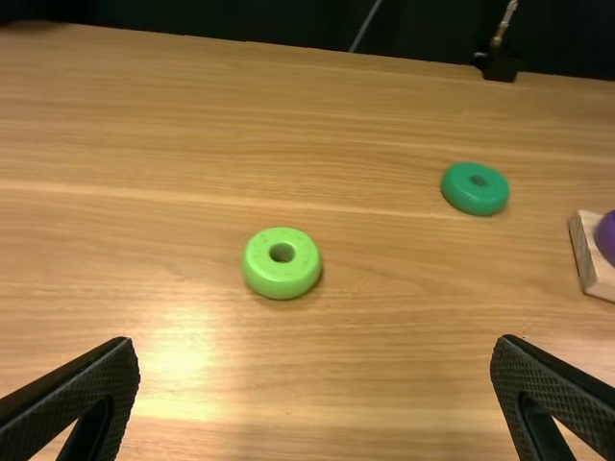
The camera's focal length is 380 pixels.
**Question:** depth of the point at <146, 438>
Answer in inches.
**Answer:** I'd estimate 7.0 in.

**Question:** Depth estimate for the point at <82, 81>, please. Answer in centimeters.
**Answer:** About 42.0 cm from the camera.

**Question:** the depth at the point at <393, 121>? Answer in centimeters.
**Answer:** 42.3 cm, roughly.

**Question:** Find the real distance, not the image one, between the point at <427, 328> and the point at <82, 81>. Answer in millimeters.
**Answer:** I get 443 mm.

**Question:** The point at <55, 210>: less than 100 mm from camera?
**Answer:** No.

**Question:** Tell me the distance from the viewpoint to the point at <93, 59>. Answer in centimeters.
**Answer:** Depth: 46.2 cm.

